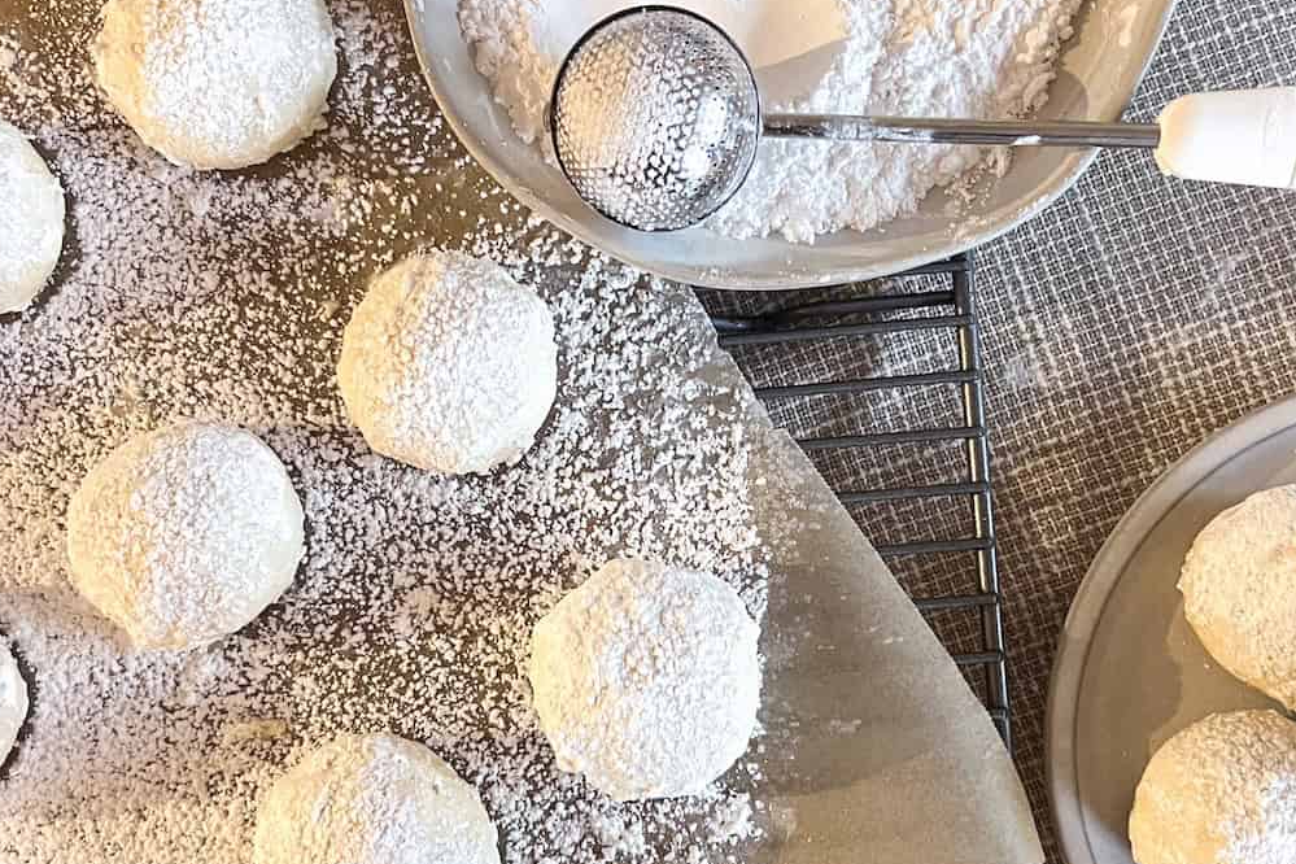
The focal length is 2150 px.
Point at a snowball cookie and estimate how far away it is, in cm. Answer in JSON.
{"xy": [374, 858], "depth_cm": 38.8}
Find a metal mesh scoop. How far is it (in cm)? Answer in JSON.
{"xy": [712, 122], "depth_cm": 37.5}
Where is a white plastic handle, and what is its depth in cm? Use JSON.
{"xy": [1277, 136], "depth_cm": 36.6}
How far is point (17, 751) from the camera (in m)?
0.416
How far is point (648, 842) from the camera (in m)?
0.408
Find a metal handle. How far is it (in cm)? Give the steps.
Location: (964, 129)
Edge pixels: (764, 125), (1159, 136)
Span in pixels = sqrt((1159 - 764)^2 + (136 - 125)^2) = 395 px
Actual span ≈ 7.0 cm
Depth = focal length * actual span / span in pixels = 2150 * 7.0 / 395 = 38.1 cm
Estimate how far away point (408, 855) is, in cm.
39.0
